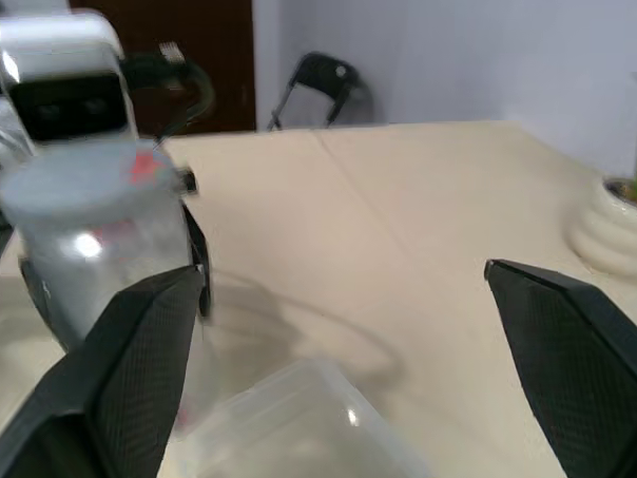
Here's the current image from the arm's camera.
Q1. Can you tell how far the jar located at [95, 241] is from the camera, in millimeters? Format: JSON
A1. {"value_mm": 118}

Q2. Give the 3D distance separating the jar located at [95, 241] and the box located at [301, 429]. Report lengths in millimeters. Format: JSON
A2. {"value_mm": 201}

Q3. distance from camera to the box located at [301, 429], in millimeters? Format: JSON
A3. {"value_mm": 269}

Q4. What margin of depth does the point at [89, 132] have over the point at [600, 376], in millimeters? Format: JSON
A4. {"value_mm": 108}

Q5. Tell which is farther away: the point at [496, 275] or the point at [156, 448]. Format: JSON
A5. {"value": "point at [496, 275]"}

